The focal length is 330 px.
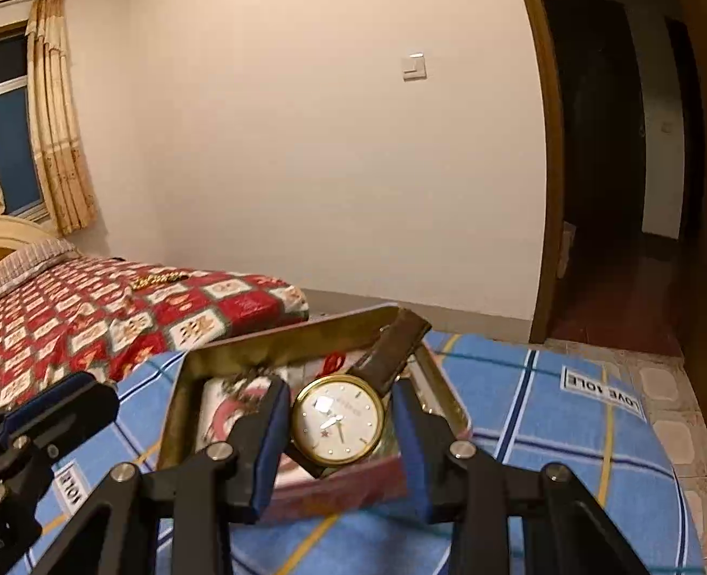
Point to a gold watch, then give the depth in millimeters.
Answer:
(338,417), 106 millimeters

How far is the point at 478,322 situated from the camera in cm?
130.8

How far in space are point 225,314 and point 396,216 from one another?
3.051 feet

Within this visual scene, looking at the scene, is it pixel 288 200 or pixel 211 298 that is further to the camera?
pixel 288 200

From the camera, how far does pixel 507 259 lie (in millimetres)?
1138

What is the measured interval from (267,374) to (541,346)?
1258 millimetres

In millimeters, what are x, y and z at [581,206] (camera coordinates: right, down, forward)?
(1781, -650, 2080)

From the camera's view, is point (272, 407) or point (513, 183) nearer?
point (272, 407)

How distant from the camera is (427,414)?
0.092 meters

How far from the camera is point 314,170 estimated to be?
4.328ft

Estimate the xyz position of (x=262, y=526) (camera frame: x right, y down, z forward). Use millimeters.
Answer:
(-56, 151, 164)

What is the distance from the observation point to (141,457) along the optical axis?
20.7cm

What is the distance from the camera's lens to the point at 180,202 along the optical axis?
1.776 metres

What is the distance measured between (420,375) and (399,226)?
1.070 meters

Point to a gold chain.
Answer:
[157,279]

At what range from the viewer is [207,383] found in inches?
10.99

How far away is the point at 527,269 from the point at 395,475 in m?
1.154

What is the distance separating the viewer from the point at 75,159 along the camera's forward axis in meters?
1.422

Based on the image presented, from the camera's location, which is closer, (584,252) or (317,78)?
(317,78)

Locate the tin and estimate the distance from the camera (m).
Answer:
(347, 492), 0.159 m

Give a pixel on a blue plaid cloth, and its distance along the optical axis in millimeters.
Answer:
(560, 428), 186 millimeters
